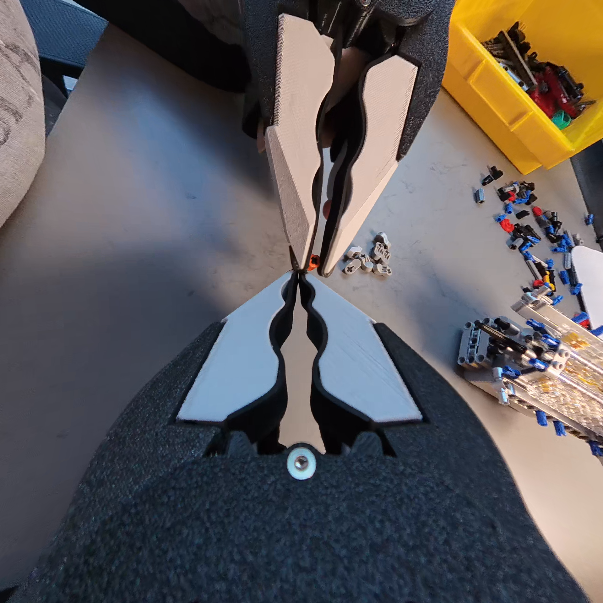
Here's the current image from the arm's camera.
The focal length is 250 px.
The spot at (493, 506) is at a depth of 4.9 centimeters.
The distance from the camera to the spot at (409, 77) comes out to 11.6 centimeters.
Measured in 3D, the distance from the spot at (401, 246) to the spot at (562, 49) is 50.5 centimeters.
The range from the camera to the spot at (562, 49) is 40.0 centimeters.
The spot at (401, 246) has a depth from the camera of 22.8 centimeters.
Between the spot at (540, 34) and the spot at (214, 400), the one that lies farther from the camera is the spot at (540, 34).
The distance of the spot at (493, 506) from the spot at (25, 142) is about 24.5 centimeters.
